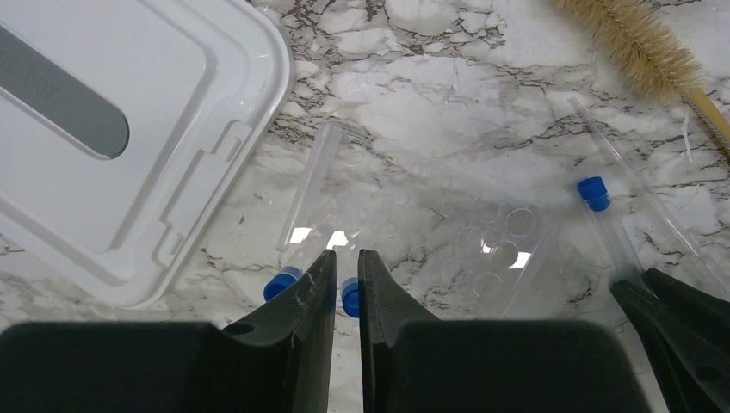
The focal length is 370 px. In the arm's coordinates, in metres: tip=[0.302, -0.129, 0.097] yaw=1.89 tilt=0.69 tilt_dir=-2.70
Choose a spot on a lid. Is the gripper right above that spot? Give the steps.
Lid: pixel (145, 85)
Spot straight below the gripper: (368, 216)
Gap right in the image ≈ -0.127 m
Gap up in the image ≈ 0.078 m
Image right, in the arm's axes = (cos(yaw), sin(yaw)) = (cos(1.89), sin(1.89)) = (-0.314, 0.949)
Image up, in the arm's axes = (-sin(yaw), cos(yaw)) = (-0.949, -0.314)
Move = gap right × image right + gap up × image up = -0.127 × (-0.314, 0.949) + 0.078 × (-0.949, -0.314) = (-0.034, -0.145) m
New position = tip + move = (0.302, -0.129) + (-0.034, -0.145) = (0.268, -0.274) m
Distance to move = √((-0.034)² + (-0.145)²) = 0.149 m
Lined up (within 0.02 m)? 0.149 ≥ 0.02, so no
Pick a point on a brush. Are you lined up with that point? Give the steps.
Brush: pixel (658, 64)
Spot straight below the gripper: (368, 216)
Gap right in the image ≈ 0.144 m
Gap up in the image ≈ 0.083 m
Image right, in the arm's axes = (cos(yaw), sin(yaw)) = (cos(1.89), sin(1.89)) = (-0.314, 0.949)
Image up, in the arm's axes = (-sin(yaw), cos(yaw)) = (-0.949, -0.314)
Move = gap right × image right + gap up × image up = 0.144 × (-0.314, 0.949) + 0.083 × (-0.949, -0.314) = (-0.124, 0.111) m
New position = tip + move = (0.302, -0.129) + (-0.124, 0.111) = (0.178, -0.018) m
Distance to move = √((-0.124)² + 0.111²) = 0.166 m
Lined up (within 0.02 m)? 0.166 ≥ 0.02, so no
